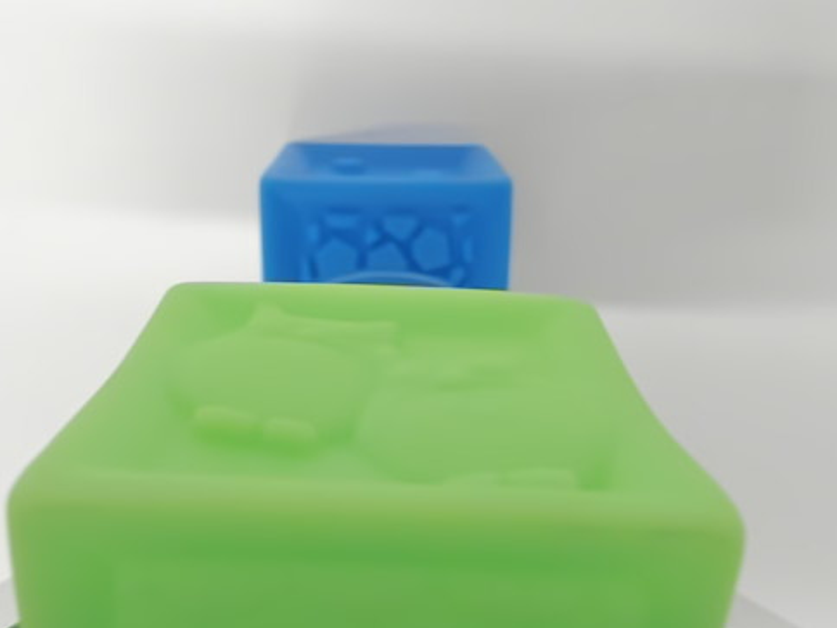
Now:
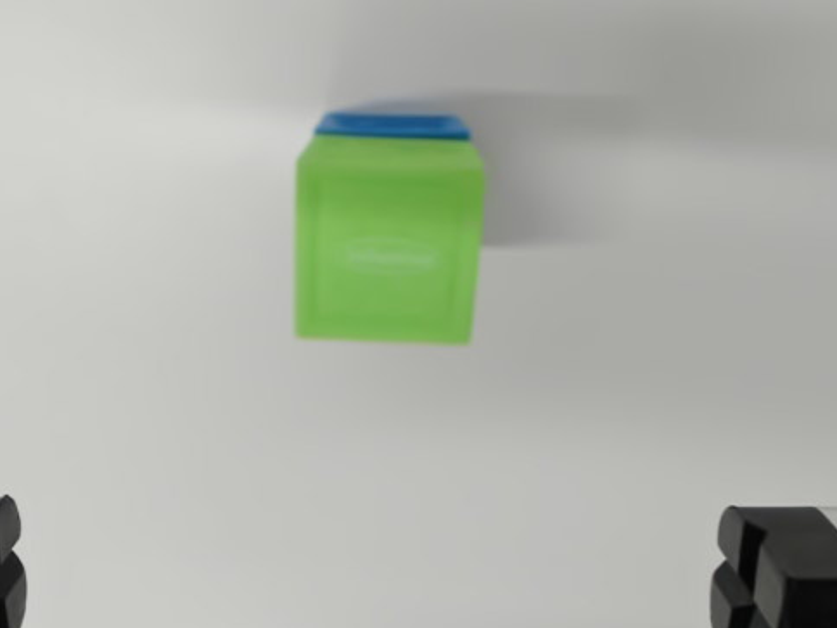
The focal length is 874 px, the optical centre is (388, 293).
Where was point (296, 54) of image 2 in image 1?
[238, 54]
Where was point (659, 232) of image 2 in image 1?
[780, 315]
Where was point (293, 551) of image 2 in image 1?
out of view
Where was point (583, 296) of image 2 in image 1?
[665, 406]
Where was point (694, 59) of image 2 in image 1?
out of view
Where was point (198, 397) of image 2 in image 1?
hidden
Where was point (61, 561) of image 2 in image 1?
out of view
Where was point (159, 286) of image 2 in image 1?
[46, 393]
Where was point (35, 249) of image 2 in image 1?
out of view
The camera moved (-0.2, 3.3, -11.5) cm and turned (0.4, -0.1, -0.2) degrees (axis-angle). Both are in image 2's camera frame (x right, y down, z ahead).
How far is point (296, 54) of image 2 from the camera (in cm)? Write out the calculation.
Match in image 1: (238, 54)
Lens distortion: small
With the camera's turn undone = (238, 54) rotated by (-0.4, 0.1, 0.2) degrees = (241, 60)
Disparity in x = 241 − 296 = -55 px
Pixels from centre = 241 − 388 = -147 px
Depth = (focal length × move right − pixels from centre × move ahead) / disparity = (874 × (-0.2) − (-147) × (-11.5)) / (-55) = (-174.8 − 1690.5) / (-55) = -1865.3 / (-55) = 33.9 cm
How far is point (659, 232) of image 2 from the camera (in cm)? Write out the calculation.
Match in image 1: (780, 315)
Lens distortion: small
With the camera's turn undone = (780, 315) rotated by (-0.4, 0.1, 0.2) degrees = (782, 322)
Disparity in x = 782 − 659 = 123 px
Pixels from centre = 782 − 388 = 394 px
Depth = (focal length × move right − pixels from centre × move ahead) / disparity = (874 × (-0.2) − 394 × (-11.5)) / 123 = (-174.8 − (-4531)) / 123 = 4356.2 / 123 = 35.4 cm
